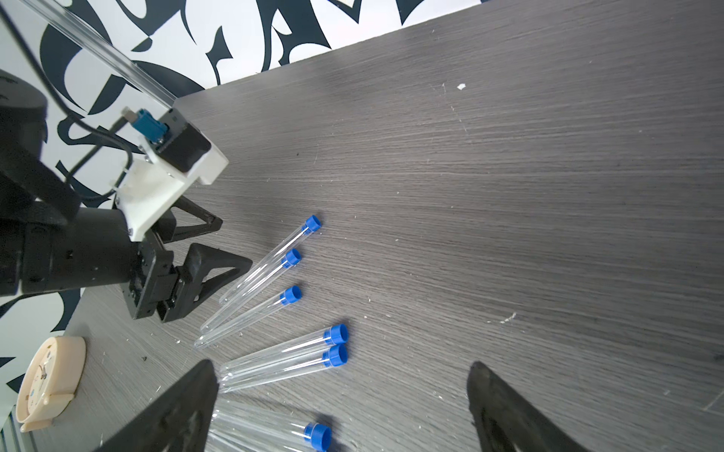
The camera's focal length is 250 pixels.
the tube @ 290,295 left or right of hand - Left
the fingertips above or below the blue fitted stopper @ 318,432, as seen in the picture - Above
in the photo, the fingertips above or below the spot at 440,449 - Above
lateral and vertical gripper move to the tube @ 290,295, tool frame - Left 6.5 cm, then down 9.3 cm
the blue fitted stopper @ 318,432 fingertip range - 15.5 cm
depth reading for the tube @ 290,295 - 27.1 cm
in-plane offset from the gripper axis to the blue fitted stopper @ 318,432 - Left 2.7 cm, then down 14.4 cm
